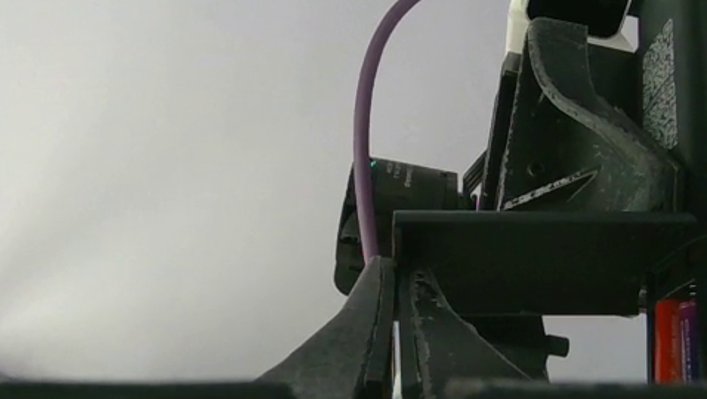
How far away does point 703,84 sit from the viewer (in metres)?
0.142

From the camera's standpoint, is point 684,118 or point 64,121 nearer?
point 684,118

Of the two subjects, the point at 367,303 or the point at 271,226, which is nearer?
the point at 367,303

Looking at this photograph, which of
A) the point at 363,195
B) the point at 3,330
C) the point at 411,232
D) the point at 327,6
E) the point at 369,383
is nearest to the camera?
the point at 369,383

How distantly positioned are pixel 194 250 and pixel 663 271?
25.64 inches

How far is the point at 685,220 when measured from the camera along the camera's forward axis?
130 millimetres

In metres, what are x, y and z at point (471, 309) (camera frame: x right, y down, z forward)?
(0.028, 0.026, 0.150)

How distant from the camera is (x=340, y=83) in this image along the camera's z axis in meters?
0.652

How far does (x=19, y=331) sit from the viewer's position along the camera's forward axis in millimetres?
808

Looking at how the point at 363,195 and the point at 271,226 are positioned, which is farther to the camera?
the point at 271,226

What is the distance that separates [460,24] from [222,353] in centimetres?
47.1

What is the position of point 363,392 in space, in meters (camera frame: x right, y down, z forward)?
(0.001, 0.022, 0.073)

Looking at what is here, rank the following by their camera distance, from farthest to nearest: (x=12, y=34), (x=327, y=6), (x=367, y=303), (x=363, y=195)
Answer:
(x=12, y=34), (x=327, y=6), (x=363, y=195), (x=367, y=303)

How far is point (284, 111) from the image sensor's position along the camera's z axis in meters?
0.670

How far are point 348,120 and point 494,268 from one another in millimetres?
534

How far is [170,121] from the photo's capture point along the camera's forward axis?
2.269 feet

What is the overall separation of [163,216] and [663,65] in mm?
640

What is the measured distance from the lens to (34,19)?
0.672 m

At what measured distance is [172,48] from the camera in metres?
0.663

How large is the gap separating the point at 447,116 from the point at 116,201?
0.379 metres

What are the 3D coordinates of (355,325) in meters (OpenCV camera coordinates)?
(0.001, 0.020, 0.100)

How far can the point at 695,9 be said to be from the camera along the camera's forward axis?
153 millimetres

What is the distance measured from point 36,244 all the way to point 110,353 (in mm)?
158
